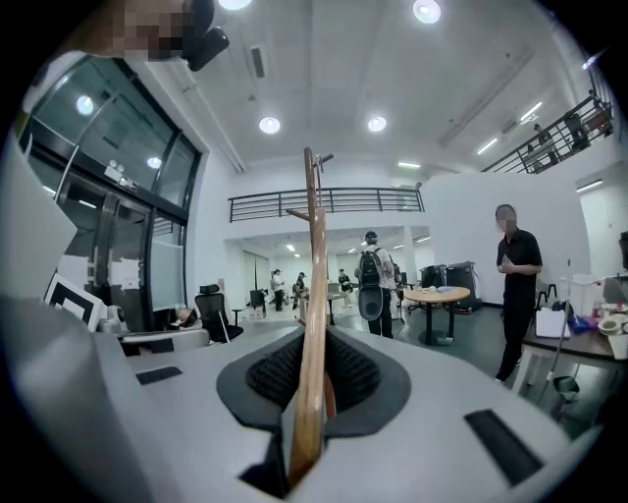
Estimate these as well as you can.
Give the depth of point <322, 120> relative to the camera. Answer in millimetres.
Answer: 4005
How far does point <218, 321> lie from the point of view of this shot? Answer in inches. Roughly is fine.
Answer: 81
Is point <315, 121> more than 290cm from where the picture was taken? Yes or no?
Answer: yes
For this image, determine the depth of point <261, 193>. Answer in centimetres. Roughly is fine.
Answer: 465
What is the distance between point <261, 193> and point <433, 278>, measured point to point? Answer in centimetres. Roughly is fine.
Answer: 580
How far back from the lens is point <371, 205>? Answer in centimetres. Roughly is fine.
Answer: 476
